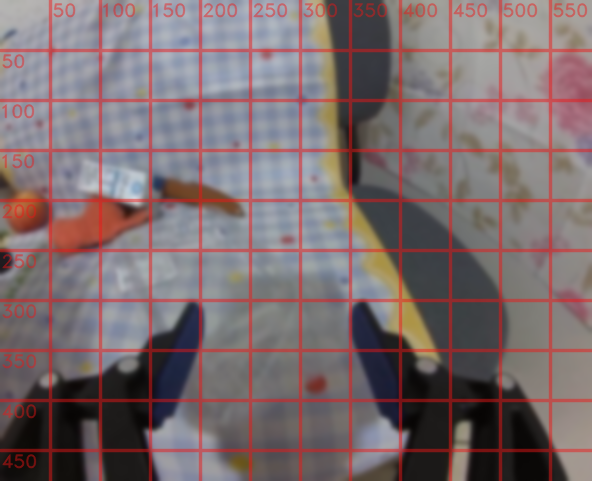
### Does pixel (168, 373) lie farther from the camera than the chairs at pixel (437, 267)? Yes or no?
no

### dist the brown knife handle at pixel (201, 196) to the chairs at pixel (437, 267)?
308 mm

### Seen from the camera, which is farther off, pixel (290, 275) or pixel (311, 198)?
pixel (311, 198)

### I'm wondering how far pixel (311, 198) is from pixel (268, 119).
130 mm

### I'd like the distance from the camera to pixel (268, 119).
391 mm

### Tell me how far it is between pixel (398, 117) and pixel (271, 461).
571 mm

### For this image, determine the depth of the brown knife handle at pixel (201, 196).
382 mm

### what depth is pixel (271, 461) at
149 mm

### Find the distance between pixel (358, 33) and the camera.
348 mm

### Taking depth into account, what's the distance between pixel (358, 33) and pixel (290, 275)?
362 mm

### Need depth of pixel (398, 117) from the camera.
512 mm

